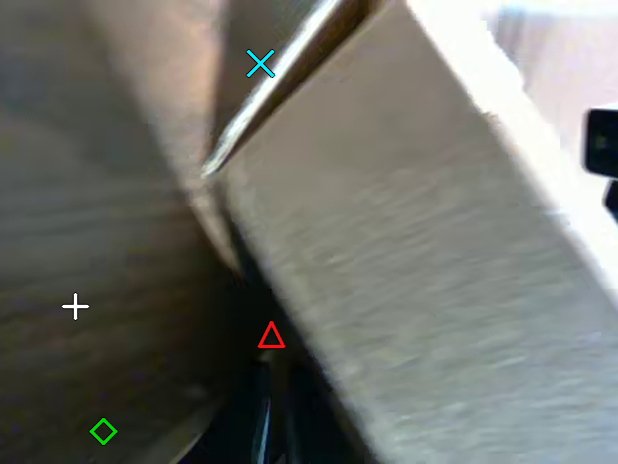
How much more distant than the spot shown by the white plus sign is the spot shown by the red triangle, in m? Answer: 0.057 metres.
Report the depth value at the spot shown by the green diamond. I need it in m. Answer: 0.064 metres.
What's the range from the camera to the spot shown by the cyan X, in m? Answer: 0.077 metres.
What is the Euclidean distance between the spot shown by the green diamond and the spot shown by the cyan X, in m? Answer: 0.069 metres.
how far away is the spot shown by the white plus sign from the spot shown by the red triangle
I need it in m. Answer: 0.063 metres.
